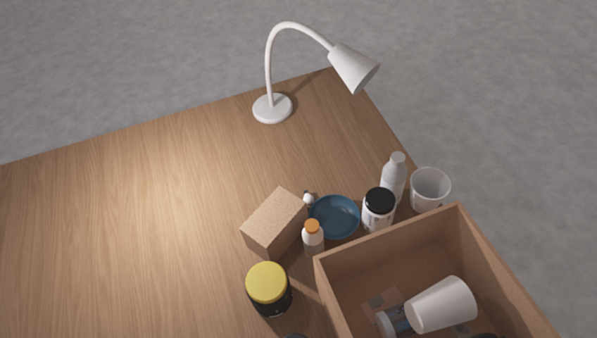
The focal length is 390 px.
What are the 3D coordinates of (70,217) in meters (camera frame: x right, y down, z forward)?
(-0.582, 0.125, 0.986)

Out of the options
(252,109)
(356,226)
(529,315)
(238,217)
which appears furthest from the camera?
(252,109)

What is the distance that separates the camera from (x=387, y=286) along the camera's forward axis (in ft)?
2.679

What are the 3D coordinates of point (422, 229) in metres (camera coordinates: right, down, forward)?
(0.244, 0.119, 0.763)

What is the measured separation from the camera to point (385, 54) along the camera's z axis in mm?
2328

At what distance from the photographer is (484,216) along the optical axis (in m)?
1.654

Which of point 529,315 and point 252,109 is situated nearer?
point 529,315

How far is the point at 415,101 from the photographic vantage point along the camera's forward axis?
2080 mm

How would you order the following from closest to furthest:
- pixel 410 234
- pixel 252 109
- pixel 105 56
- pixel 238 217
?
pixel 410 234 < pixel 238 217 < pixel 252 109 < pixel 105 56

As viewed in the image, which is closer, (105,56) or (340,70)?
(340,70)

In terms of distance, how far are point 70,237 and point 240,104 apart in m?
0.578

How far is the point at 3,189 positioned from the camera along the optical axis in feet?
3.471

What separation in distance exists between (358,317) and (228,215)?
1.274ft

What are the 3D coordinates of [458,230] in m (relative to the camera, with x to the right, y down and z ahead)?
(0.315, 0.121, 0.759)

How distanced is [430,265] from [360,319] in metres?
0.194

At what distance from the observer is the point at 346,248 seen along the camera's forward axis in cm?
69.7

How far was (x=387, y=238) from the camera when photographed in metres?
0.733

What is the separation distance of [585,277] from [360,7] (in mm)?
2030

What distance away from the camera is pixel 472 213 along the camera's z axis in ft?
5.465

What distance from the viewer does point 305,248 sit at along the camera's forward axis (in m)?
0.847

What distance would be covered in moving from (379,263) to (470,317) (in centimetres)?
21.1

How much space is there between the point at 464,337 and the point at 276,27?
737 mm

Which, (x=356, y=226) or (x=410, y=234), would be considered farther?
(x=356, y=226)
